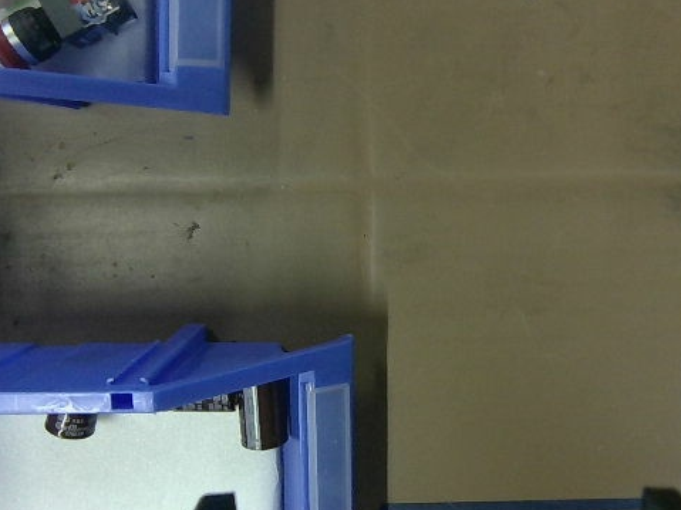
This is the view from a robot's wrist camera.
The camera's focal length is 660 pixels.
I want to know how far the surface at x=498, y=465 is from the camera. 47.0 cm
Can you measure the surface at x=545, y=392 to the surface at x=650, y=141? 18.9 cm
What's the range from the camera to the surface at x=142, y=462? 46.1 cm
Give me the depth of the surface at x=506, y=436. 46.7 cm
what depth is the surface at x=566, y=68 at 42.8 cm
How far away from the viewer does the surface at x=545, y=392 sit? 46.0 cm
